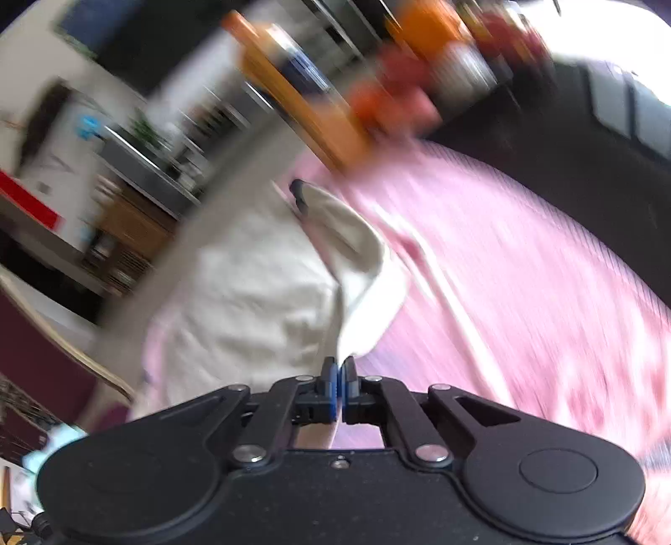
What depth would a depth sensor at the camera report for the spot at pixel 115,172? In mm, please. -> 1742 mm, roughly.
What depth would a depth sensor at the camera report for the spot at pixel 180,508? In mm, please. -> 37 mm, roughly.
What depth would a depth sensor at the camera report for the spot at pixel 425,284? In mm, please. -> 298 mm, roughly.
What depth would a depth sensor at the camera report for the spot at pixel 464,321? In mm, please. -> 256 mm, roughly.
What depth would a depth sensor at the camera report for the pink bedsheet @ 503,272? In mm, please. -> 254 mm, roughly.
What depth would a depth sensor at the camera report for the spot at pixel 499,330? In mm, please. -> 234 mm, roughly.
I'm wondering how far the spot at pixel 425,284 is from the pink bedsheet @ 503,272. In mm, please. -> It's about 78 mm.
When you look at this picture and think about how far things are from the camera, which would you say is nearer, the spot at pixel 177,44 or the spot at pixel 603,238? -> It looks like the spot at pixel 603,238 is nearer.
